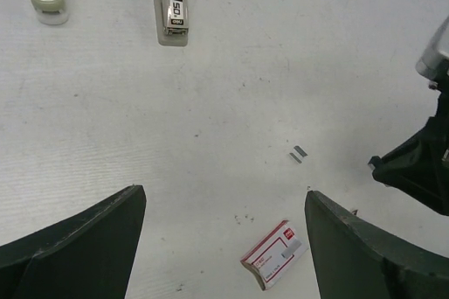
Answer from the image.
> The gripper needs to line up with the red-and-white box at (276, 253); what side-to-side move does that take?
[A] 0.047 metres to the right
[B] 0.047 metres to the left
[A] 0.047 metres to the right
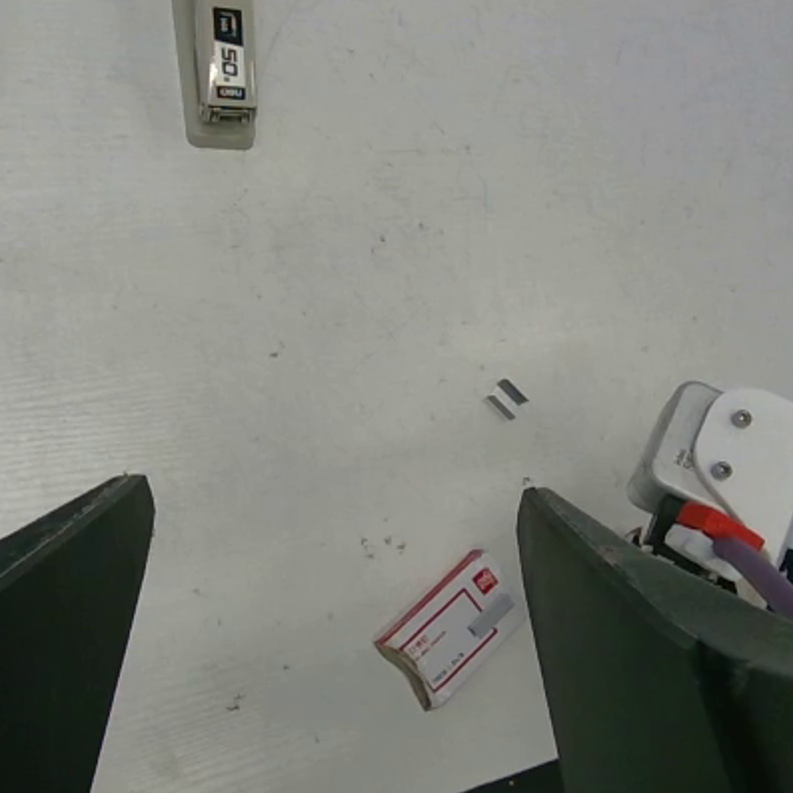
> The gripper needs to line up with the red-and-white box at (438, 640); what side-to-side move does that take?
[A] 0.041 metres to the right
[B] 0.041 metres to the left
[A] 0.041 metres to the right
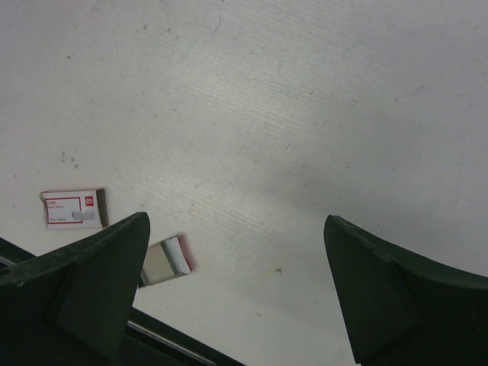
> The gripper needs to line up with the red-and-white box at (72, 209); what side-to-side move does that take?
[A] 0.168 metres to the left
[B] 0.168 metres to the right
[A] 0.168 metres to the left
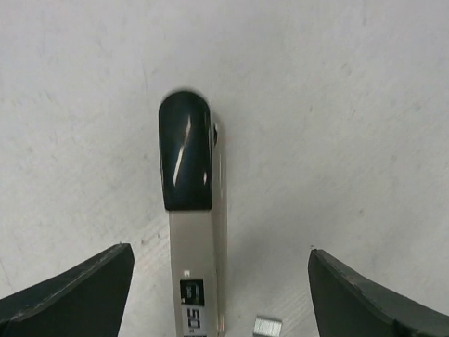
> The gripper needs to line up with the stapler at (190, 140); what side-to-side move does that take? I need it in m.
0.017 metres to the left
